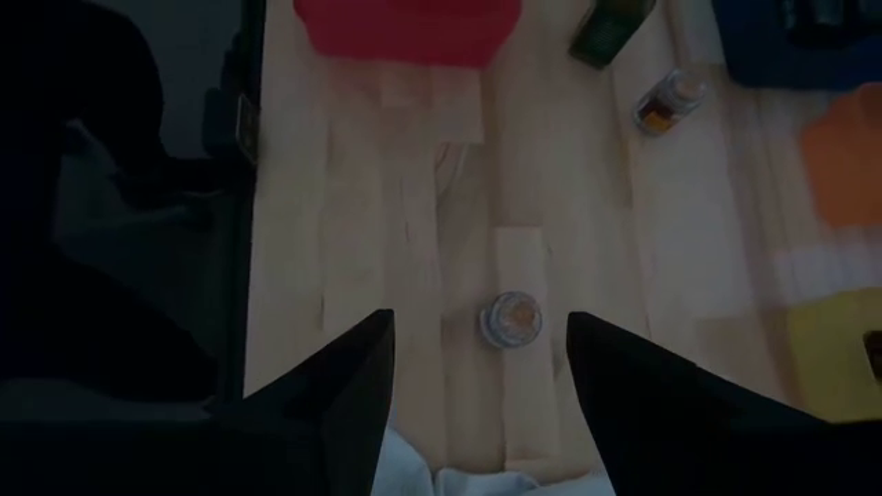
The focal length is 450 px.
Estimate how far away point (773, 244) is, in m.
0.43
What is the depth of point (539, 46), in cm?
44.2
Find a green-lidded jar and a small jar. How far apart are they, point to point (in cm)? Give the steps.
Green-lidded jar: at (613, 21), depth ≈ 38.7 cm
Small jar: at (675, 97), depth ≈ 38.7 cm
Offset in the image plane ≈ 8.6 cm
Depth offset = 38.7 − 38.7 = 0.0 cm
Total distance = √(offset in the image plane² + depth offset²) = √(8.6² + 0.0²) = 8.6 cm
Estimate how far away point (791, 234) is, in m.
0.44
